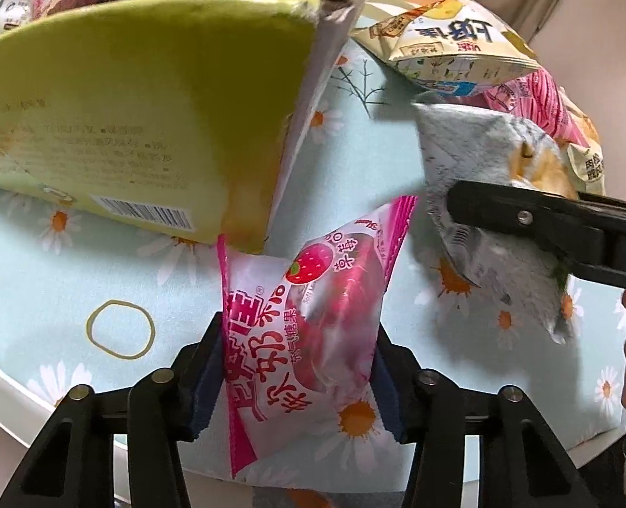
Question: So how much further back is the surface at 177,227 than the surface at 279,322, then? No need to be exact.
Answer: roughly 1 inch

Question: Along the viewing direction, how far away is the surface at 94,174? No need to be exact.
Answer: roughly 3 inches

Question: Please compare the surface at 403,249 and the surface at 387,48 and say which is nearer to the camera.
Answer: the surface at 403,249

Question: Depth to the surface at 143,241, please. No need to be exact.
Answer: roughly 5 inches

Question: From where this photo was taken, how far away is the surface at 387,433? No need to be exact.
Answer: roughly 5 inches

Question: I'd like to know the distance between the surface at 387,433 and the surface at 177,227. No need to be exact.
Answer: roughly 6 inches

Question: Not the pixel distance, the real one: how far is the surface at 94,174 from the surface at 403,249? No need to be exact.
Answer: roughly 6 inches

